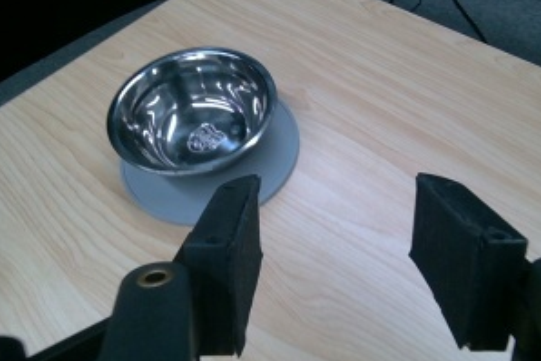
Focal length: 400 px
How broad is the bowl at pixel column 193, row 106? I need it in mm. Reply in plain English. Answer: The physical width of the bowl at pixel column 193, row 106 comes out to 132 millimetres.
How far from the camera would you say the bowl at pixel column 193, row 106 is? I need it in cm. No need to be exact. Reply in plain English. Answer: Measured from the camera, the bowl at pixel column 193, row 106 is 37 centimetres away.
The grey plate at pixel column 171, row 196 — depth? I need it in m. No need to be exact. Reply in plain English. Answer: The camera is separated from the grey plate at pixel column 171, row 196 by 0.33 metres.
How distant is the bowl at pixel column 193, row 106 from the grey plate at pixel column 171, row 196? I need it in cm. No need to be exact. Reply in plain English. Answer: The estimated distance from the bowl at pixel column 193, row 106 to the grey plate at pixel column 171, row 196 is 9 centimetres.
